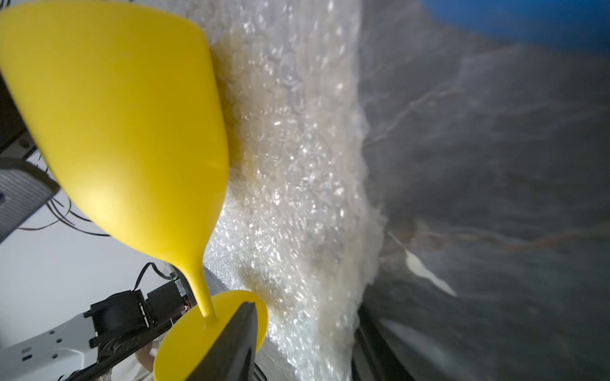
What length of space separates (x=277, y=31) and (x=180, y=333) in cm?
16.4

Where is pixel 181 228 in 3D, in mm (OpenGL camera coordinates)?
(-58, -18, -106)

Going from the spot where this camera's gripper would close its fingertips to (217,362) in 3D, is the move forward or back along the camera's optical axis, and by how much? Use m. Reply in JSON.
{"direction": "back", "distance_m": 0.033}

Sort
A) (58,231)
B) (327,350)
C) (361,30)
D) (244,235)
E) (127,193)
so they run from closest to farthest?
(361,30), (127,193), (327,350), (244,235), (58,231)

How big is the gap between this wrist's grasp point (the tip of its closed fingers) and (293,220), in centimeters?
3.9

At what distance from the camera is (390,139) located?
0.06 metres

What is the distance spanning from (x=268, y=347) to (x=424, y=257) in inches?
7.09

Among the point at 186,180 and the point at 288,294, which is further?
the point at 288,294

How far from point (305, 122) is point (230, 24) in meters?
0.06

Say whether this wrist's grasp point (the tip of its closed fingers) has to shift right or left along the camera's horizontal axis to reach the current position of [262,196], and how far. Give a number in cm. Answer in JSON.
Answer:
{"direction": "left", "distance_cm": 2.2}

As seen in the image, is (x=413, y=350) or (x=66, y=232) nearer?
(x=413, y=350)

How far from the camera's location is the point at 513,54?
0.04 meters

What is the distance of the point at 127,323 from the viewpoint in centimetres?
37.1

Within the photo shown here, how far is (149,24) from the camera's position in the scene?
81 millimetres

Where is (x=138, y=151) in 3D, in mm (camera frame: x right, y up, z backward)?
(-64, 14, -86)

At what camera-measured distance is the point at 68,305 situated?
0.57 metres

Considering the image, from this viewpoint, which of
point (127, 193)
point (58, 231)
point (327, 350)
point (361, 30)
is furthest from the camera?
point (58, 231)

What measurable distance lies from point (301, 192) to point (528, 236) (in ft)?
0.24

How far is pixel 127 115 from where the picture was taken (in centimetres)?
8.1

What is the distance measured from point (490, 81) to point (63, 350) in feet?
1.72

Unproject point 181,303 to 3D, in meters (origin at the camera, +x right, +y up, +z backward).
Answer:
(-0.234, -0.211, -0.425)

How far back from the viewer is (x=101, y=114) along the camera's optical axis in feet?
0.26

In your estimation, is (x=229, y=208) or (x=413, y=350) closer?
(x=413, y=350)

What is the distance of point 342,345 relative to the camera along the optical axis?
0.357 ft

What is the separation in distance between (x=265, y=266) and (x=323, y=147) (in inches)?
3.93

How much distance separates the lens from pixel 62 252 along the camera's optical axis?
54.9 cm

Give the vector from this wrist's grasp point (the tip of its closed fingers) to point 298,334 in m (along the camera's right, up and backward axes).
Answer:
(-0.001, -0.038, -0.046)
